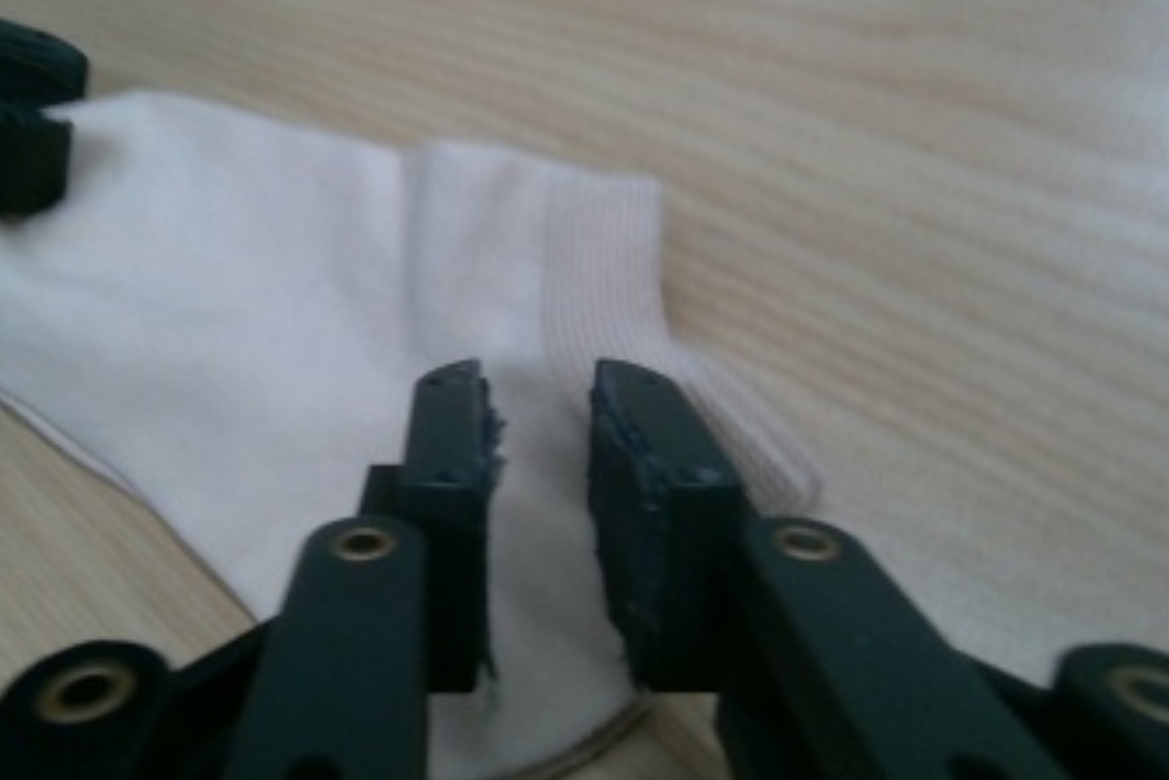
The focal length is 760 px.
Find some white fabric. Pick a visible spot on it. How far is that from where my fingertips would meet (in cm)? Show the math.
Where the fingertips would meet: pixel (538, 428), depth ≈ 11.2 cm
White fabric: pixel (204, 320), depth ≈ 13.9 cm
Forward = object depth - fingertip depth = 13.9 - 11.2 = 2.7 cm
Right of the fingertips ≈ -5.9 cm
Down from the fingertips ≈ -1.8 cm
Total distance = √(forward² + right² + down²) = √(2.7² + (-5.9)² + (-1.8)²) = 6.7 cm
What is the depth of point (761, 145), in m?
0.145
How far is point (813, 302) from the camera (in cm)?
12.5
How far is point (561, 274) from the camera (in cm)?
10.7
